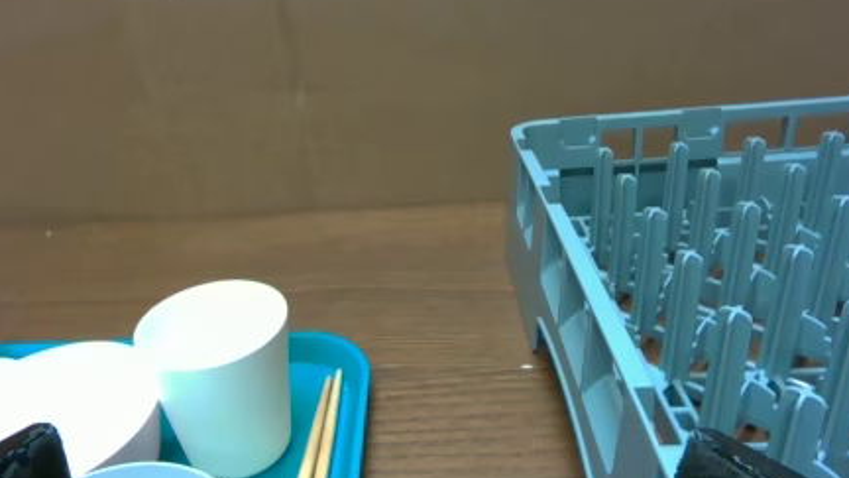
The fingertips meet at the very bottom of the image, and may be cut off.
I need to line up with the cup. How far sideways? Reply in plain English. My estimate is 6.8 cm to the left.
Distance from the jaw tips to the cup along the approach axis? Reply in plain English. 15.9 cm ahead.
